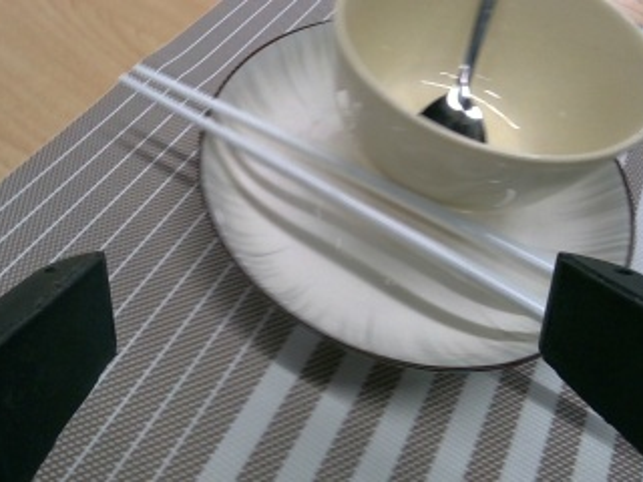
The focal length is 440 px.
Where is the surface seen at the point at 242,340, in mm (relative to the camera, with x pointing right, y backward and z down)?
(-32, -171, 39)

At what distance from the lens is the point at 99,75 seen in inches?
9.08

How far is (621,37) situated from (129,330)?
0.22 metres

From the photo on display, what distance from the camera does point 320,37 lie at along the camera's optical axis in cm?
22.2

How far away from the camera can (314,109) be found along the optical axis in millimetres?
224

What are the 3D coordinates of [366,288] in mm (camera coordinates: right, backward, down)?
(18, -182, 19)

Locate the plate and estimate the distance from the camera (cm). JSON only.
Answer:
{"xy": [304, 292], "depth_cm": 17.1}

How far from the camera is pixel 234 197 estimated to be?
0.18m

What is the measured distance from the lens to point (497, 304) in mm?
183

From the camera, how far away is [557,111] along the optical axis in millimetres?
193

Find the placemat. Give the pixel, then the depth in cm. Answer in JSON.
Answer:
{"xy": [163, 400], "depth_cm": 15.7}

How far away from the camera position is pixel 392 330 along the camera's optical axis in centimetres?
16.9

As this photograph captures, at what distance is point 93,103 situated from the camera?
0.22m

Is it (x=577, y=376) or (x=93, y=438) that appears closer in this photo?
(x=577, y=376)

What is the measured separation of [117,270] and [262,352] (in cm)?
7.1

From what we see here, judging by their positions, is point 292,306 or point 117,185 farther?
point 117,185

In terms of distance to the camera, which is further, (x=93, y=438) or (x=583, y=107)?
(x=583, y=107)

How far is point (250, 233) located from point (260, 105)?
70 millimetres

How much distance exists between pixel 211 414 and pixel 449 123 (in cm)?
15.3
